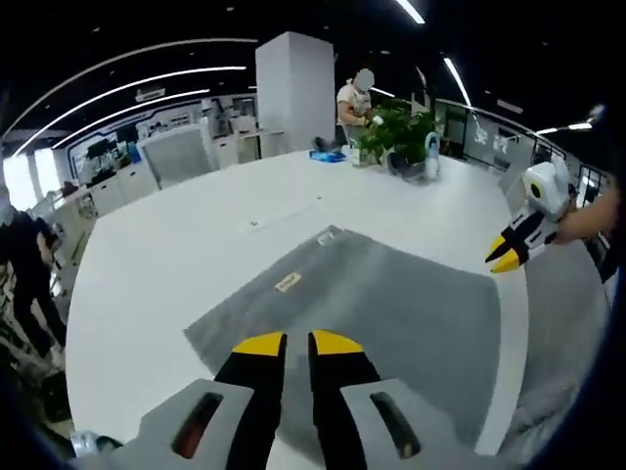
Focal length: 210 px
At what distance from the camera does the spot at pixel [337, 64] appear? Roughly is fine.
around 314 centimetres
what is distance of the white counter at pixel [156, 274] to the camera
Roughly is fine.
around 31 centimetres
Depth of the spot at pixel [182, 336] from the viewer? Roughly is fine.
around 21 centimetres
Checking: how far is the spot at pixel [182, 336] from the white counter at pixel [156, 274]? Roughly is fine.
around 16 centimetres
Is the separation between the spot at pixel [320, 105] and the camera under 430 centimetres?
yep
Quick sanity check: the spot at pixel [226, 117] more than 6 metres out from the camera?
nope
